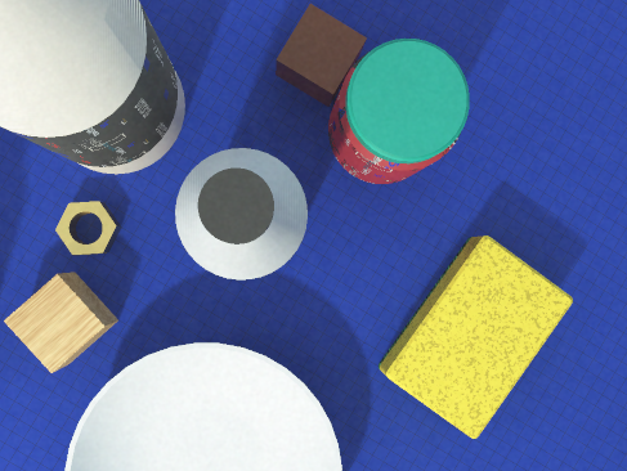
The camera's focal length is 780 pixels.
> What is the distance between the bottle at <241, 214> and the cube at <319, 54>, measured point to point?
(A) 7.6 inches
(B) 13.6 inches
(C) 43.6 inches
(D) 24.3 inches
A
> What's the depth to the bottle at <241, 214>?
(A) 25.3 inches
(B) 12.2 inches
(C) 5.9 inches
B
> What depth would a depth sensor at the camera report for the nut at <71, 223>?
(A) 41.3 inches
(B) 19.2 inches
B
> Judging from the image, how far is the nut at <71, 223> from point <61, 255>, in inches?
1.0 inches
> What's the range from the camera to the block at <61, 321>?
(A) 29.2 inches
(B) 18.0 inches
B
> I want to know how far the cube at <319, 54> is from the camera.
(A) 9.7 inches
(B) 18.5 inches
(C) 5.1 inches
(D) 35.4 inches
B
